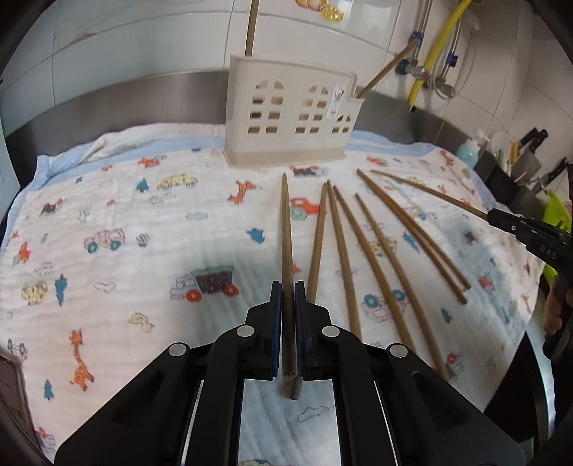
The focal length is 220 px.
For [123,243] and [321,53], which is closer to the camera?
[123,243]

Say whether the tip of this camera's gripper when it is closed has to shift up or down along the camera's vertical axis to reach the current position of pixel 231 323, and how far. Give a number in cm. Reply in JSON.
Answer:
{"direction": "down", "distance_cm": 3.0}

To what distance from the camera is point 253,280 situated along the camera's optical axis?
0.170 metres

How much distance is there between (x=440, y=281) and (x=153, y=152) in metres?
0.416

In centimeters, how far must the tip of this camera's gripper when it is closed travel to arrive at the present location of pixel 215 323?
6.1

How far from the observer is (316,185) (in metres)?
0.275

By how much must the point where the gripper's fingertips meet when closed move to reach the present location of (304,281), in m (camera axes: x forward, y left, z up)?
(0.048, -0.013, -0.006)

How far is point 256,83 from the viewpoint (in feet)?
0.644

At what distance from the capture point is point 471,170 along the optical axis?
419 millimetres

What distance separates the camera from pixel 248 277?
0.562ft

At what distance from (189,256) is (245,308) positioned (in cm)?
6.6

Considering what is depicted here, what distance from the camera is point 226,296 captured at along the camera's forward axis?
15.6 centimetres

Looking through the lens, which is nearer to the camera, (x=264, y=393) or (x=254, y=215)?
(x=264, y=393)

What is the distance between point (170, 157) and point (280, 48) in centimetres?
26.1

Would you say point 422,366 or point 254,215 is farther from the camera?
point 254,215

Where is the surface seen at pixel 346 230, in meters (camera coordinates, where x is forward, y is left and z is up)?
(0.229, -0.060, 0.002)

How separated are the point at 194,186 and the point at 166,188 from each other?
0.112 feet

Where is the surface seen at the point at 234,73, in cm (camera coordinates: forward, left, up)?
(19.2, 6.0, 17.4)

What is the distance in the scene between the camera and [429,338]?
151 mm

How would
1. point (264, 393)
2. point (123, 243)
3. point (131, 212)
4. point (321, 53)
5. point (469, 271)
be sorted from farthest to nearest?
1. point (321, 53)
2. point (469, 271)
3. point (131, 212)
4. point (123, 243)
5. point (264, 393)

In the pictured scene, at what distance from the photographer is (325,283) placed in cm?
18.1

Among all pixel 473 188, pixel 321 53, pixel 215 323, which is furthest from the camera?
pixel 473 188

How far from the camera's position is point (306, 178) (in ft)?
0.922

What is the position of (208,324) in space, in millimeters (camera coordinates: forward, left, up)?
(138, 56, -65)

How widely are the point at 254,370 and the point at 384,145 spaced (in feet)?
1.718

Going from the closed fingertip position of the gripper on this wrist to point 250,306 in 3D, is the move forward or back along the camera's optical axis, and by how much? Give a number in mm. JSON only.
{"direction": "forward", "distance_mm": 25}
